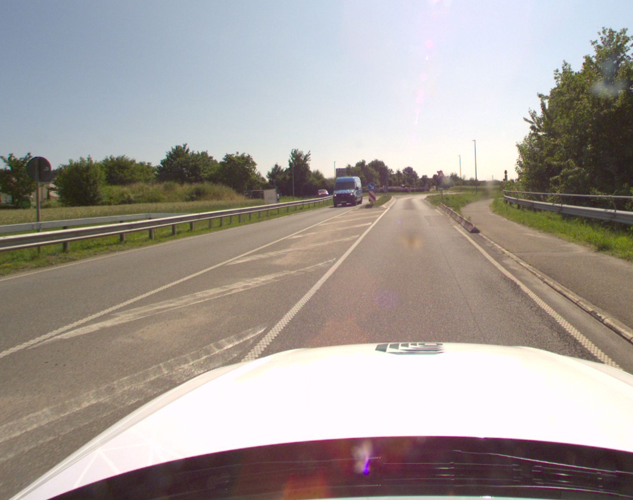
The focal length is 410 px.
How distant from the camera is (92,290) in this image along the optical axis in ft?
24.2

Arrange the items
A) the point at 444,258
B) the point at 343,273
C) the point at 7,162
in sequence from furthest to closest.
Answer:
1. the point at 7,162
2. the point at 444,258
3. the point at 343,273

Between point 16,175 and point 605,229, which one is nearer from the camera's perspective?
point 605,229

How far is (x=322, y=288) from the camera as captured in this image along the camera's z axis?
261 inches

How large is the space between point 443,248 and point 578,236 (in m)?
3.82

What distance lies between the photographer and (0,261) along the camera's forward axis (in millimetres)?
10779

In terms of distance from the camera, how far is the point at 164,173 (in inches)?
2896

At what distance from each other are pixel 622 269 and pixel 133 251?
11506 millimetres

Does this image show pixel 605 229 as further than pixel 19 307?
Yes

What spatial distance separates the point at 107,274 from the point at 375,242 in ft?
19.7

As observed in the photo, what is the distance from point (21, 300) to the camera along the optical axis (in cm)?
710

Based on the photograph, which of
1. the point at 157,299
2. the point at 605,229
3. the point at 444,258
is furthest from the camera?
the point at 605,229

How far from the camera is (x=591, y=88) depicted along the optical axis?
1265cm

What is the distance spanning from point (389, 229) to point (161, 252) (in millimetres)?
7133

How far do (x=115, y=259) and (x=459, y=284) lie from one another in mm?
8163

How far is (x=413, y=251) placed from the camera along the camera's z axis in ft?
31.3

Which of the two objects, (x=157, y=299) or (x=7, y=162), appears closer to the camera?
(x=157, y=299)

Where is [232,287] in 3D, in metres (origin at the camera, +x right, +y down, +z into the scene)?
(-1.23, 0.55, 7.04)

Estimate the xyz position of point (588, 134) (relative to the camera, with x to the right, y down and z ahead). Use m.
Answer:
(10.06, -4.13, 13.28)

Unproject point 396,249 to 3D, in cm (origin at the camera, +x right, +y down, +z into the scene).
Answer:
(197, 0, 993)

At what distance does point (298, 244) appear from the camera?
11622mm

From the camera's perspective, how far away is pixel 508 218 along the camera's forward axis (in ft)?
55.8

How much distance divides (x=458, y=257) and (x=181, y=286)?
17.1 feet
